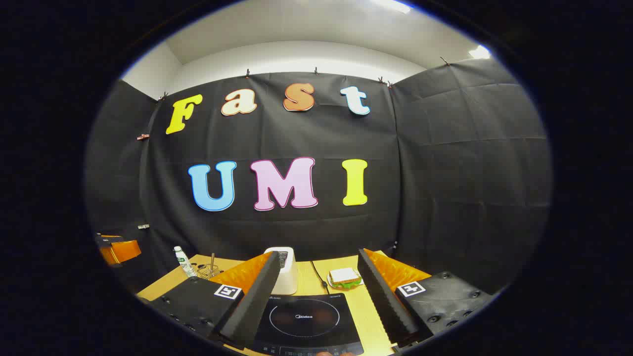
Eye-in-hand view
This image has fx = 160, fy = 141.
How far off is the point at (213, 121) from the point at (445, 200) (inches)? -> Approximately 59.5 inches.
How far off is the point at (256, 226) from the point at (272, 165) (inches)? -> Approximately 15.6 inches.
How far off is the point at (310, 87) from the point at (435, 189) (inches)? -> Approximately 43.0 inches.
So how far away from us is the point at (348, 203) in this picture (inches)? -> Somewhere near 36.3 inches.
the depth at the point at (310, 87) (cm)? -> Roughly 89.1 centimeters.
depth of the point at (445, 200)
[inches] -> It's about 27.8 inches away.
